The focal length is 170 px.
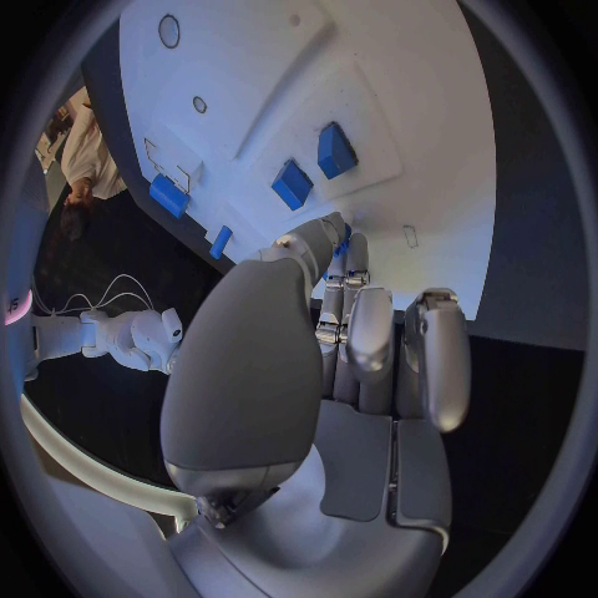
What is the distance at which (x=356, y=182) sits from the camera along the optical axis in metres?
0.089

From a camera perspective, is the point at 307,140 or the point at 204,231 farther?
the point at 204,231

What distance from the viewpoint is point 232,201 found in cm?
17.7

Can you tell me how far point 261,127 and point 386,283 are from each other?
6.61 inches

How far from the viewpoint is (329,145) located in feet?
0.217

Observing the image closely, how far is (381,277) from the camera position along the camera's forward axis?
0.169 metres

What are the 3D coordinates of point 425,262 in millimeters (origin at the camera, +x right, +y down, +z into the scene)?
(105, -25, 118)

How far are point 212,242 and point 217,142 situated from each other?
220 mm

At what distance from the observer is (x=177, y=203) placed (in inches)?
7.42

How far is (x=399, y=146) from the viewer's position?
0.065 meters

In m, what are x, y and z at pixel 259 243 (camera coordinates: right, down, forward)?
(-0.057, -0.061, 0.219)

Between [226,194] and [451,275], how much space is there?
0.791 ft

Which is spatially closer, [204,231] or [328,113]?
[328,113]

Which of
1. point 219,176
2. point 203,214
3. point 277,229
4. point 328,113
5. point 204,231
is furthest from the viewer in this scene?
point 204,231

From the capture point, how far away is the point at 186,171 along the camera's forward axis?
0.125 metres

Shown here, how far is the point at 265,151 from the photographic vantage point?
0.314ft

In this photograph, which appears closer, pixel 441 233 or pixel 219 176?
pixel 441 233

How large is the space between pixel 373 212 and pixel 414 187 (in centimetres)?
3.5

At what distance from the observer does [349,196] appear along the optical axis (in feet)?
0.355

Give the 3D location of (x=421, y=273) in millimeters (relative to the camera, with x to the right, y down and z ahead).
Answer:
(111, -19, 131)

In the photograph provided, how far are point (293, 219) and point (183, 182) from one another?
13.0 centimetres

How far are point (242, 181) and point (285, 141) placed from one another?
2.99 inches

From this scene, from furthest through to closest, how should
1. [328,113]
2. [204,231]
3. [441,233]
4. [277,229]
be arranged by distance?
[204,231] > [277,229] > [441,233] > [328,113]
